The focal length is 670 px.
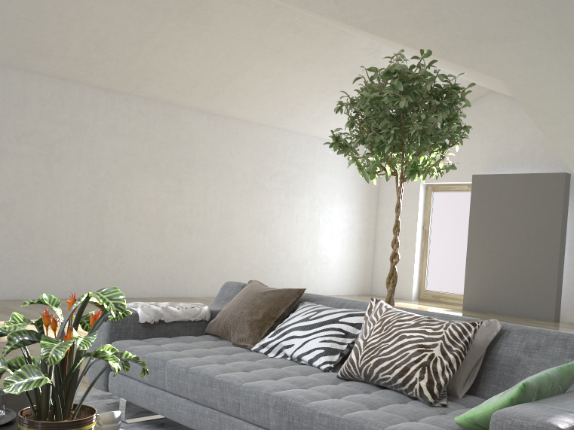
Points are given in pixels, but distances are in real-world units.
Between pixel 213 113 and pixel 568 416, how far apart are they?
352 inches

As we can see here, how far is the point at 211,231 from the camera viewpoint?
10254 mm

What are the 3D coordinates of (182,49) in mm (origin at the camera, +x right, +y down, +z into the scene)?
(-1287, -2043, 8516)

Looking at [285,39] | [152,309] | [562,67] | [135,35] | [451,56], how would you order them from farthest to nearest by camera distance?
[285,39], [135,35], [451,56], [562,67], [152,309]

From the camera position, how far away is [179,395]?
9.39ft

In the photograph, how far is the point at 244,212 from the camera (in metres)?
10.7

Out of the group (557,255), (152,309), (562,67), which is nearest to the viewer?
(152,309)

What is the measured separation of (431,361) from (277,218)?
28.8ft

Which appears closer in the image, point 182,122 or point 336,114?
point 182,122

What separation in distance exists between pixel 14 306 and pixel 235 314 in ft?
16.4

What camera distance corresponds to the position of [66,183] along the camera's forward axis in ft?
28.7

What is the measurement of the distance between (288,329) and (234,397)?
0.60 meters

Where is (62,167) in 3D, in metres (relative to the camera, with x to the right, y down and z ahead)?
(-2.83, -0.59, 8.71)

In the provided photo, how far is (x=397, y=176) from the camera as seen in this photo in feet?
12.1

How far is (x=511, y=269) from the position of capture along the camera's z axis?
10.3 meters

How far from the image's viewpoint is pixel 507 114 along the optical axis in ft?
35.8

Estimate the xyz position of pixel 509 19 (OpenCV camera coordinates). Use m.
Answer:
(2.00, -1.76, 6.02)

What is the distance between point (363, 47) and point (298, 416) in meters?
7.57

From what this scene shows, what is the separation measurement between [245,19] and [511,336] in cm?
637

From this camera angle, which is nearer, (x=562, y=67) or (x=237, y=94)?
(x=562, y=67)

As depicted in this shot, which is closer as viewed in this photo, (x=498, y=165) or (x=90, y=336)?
(x=90, y=336)

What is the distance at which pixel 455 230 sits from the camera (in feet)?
38.5

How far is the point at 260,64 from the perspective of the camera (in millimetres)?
9150
